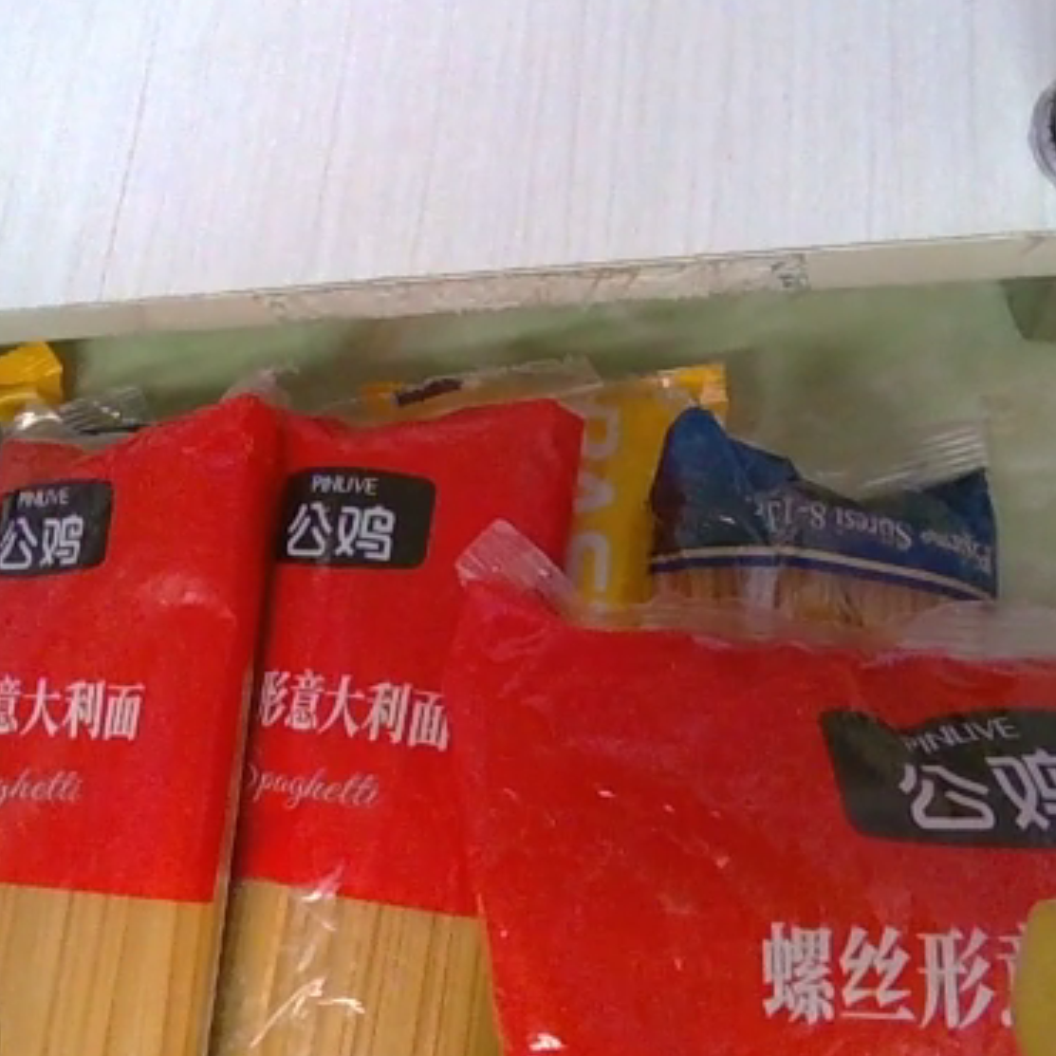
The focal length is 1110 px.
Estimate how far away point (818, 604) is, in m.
0.215
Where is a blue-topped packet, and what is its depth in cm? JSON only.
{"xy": [758, 536], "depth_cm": 21.4}
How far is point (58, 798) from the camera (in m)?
0.223
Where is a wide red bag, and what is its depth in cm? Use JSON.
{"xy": [764, 861], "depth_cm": 16.1}
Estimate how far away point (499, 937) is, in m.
0.165
